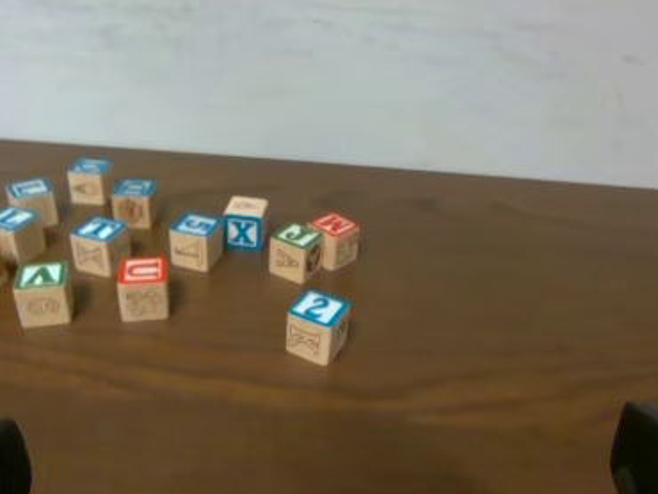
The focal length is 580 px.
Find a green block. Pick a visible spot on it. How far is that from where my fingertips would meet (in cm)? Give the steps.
Where the fingertips would meet: pixel (305, 466), depth ≈ 9.5 cm
Green block: pixel (47, 274), depth ≈ 36.3 cm
Forward = object depth - fingertip depth = 36.3 - 9.5 = 26.8 cm
Right of the fingertips ≈ -16.4 cm
Down from the fingertips ≈ -2.2 cm
Straight-line distance = √(forward² + right² + down²) = √(26.8² + (-16.4)² + (-2.2)²) = 31.5 cm
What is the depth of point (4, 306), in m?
0.380
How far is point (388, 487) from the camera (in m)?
0.282
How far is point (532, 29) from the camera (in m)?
0.542
